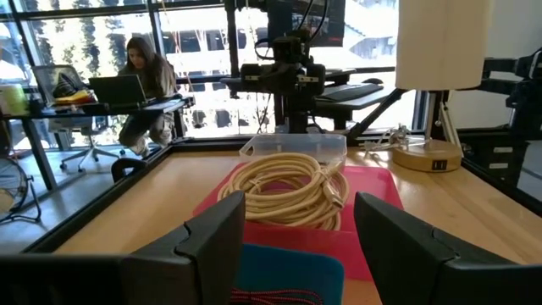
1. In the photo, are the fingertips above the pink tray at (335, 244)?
yes
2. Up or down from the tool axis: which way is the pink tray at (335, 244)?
down
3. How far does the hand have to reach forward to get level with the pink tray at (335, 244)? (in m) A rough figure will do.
0.15 m
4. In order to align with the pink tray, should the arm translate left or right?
right
